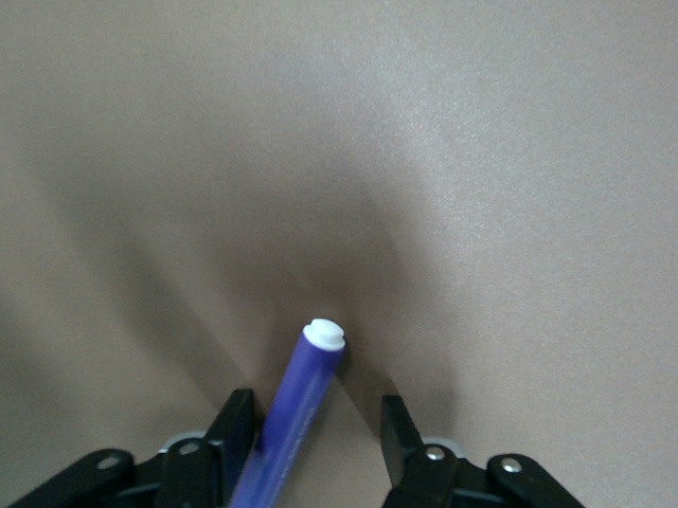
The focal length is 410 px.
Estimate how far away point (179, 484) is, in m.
0.09
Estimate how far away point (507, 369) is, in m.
0.14
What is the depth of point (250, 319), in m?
0.14
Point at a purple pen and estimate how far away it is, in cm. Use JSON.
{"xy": [319, 349], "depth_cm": 13.2}
